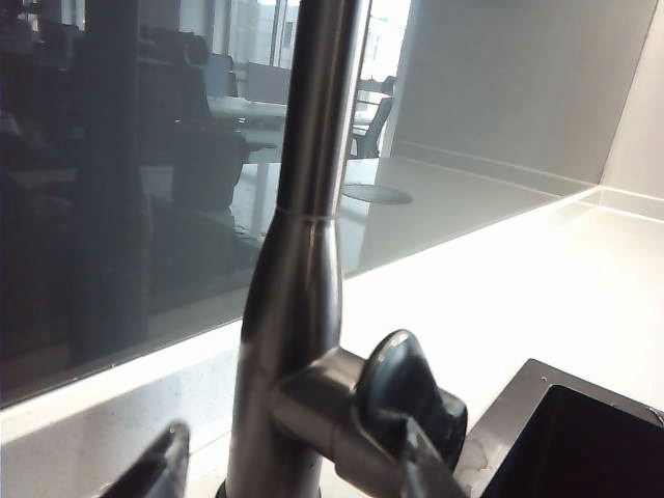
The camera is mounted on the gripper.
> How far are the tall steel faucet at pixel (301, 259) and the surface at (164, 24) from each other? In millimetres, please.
114
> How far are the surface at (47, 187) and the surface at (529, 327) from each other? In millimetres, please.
424
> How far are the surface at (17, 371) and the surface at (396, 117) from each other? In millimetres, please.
287
